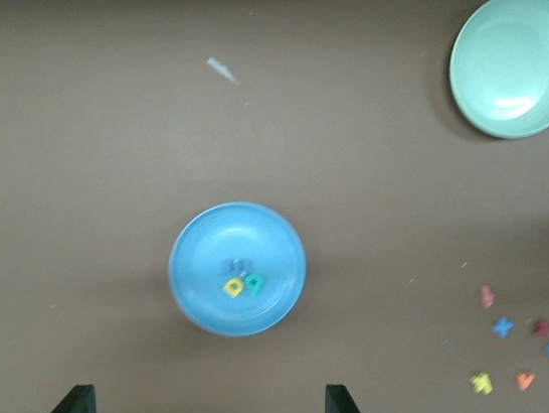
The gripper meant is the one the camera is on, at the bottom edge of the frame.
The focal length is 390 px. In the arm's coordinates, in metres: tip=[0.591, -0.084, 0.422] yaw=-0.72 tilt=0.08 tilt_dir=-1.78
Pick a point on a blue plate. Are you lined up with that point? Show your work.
Blue plate: pixel (204, 303)
Going straight down, the gripper lands at: (219, 244)
Error right in the image ≈ -0.024 m
Error up in the image ≈ -0.088 m
Image right, in the arm's axes = (cos(yaw), sin(yaw)) = (cos(-0.72), sin(-0.72)) = (0.752, -0.659)
Image up, in the arm's axes = (-sin(yaw), cos(yaw)) = (0.659, 0.752)
Move = error right × image right + error up × image up = -0.024 × (0.752, -0.659) + (-0.088) × (0.659, 0.752) = (-0.076, -0.050) m
Target = tip + move = (0.591, -0.084) + (-0.076, -0.050) = (0.515, -0.134) m
Length of the move = √((-0.076)² + (-0.050)²) = 0.091 m
Lined up (within 0.02 m)? 0.091 ≥ 0.02, so no
